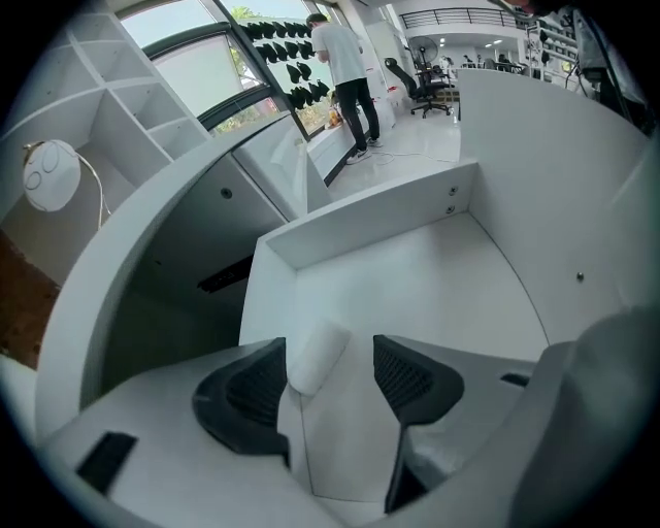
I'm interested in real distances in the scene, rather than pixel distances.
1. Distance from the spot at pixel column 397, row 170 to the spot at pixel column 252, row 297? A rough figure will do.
153 centimetres.
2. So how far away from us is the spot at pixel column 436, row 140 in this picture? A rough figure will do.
127 centimetres.
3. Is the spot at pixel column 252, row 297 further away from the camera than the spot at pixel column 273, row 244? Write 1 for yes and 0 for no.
0
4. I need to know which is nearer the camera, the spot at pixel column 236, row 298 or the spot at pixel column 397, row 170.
The spot at pixel column 236, row 298.
